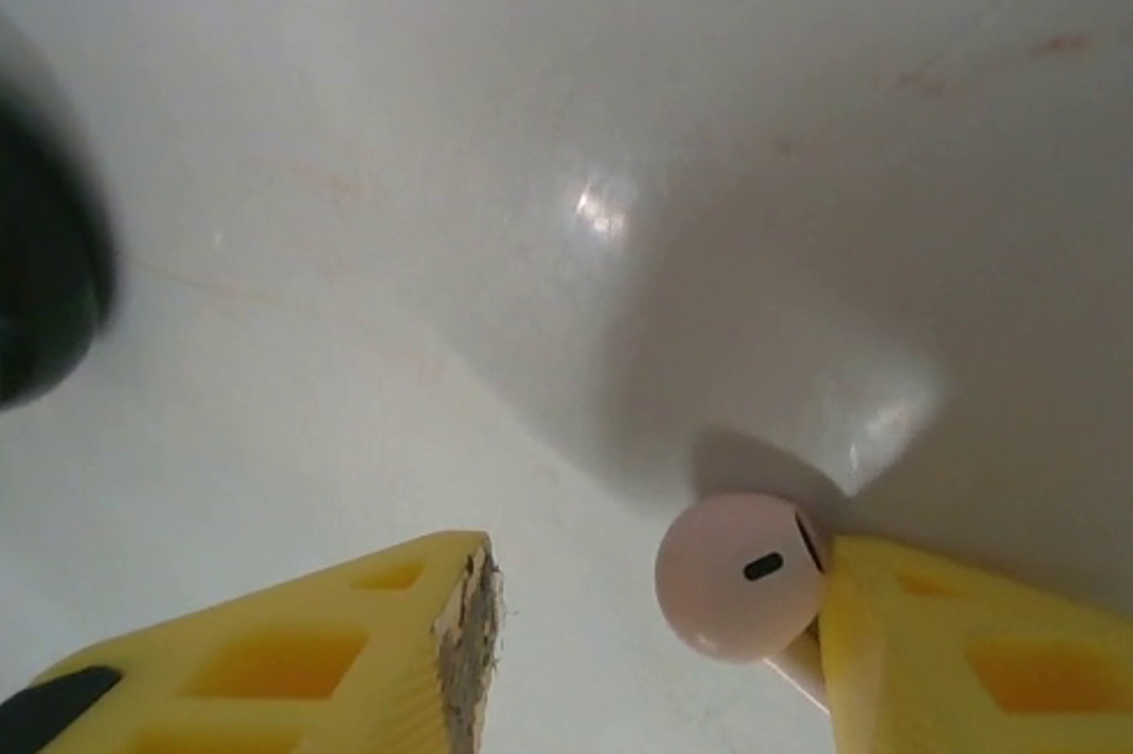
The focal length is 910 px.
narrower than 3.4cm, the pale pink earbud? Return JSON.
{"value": true}
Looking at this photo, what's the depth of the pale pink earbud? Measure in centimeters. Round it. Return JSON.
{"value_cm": 8}
